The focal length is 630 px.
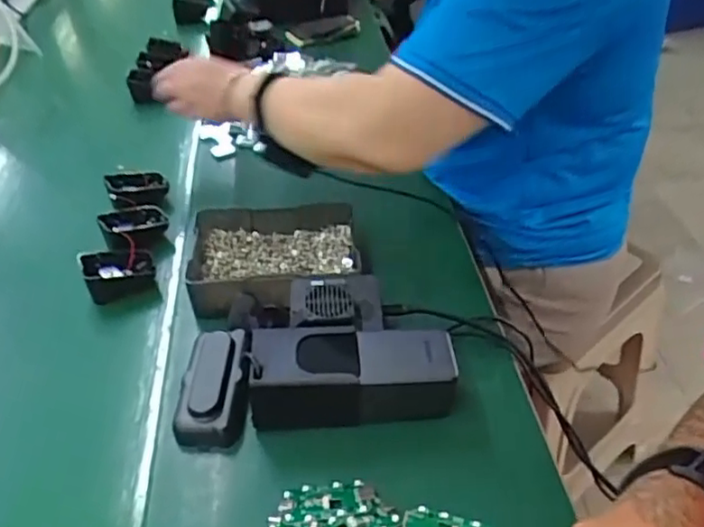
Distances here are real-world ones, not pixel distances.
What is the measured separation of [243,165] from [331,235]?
0.237 m

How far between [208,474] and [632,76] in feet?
1.824

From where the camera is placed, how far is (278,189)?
2.448ft

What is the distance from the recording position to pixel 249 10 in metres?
1.140

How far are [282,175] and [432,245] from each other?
0.726 ft

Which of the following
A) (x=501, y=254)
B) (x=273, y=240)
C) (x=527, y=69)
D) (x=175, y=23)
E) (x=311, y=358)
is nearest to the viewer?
(x=311, y=358)

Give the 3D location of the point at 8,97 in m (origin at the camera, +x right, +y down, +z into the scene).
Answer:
(-0.579, -0.281, 1.060)

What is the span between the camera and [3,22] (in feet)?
3.480

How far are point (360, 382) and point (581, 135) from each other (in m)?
0.390

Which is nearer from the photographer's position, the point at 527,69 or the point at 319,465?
the point at 319,465

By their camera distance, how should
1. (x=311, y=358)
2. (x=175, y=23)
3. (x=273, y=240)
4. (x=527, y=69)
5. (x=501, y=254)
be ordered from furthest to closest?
(x=175, y=23) → (x=501, y=254) → (x=273, y=240) → (x=527, y=69) → (x=311, y=358)

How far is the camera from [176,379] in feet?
1.719

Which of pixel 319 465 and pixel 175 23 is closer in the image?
pixel 319 465

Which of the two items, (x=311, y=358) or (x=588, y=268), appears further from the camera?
(x=588, y=268)

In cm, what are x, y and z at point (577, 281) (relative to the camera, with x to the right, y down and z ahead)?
(27.8, 2.3, 77.7)

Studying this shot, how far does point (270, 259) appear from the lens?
64.6 centimetres

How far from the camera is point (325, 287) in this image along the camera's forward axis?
538 millimetres

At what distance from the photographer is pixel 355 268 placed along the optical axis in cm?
59.3

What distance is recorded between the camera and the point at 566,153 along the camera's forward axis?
687 millimetres

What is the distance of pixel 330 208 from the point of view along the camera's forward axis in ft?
2.167

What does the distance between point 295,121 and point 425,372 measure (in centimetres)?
30.2

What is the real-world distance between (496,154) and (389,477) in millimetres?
369

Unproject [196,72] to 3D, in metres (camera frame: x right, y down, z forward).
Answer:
(-0.171, -0.210, 0.691)
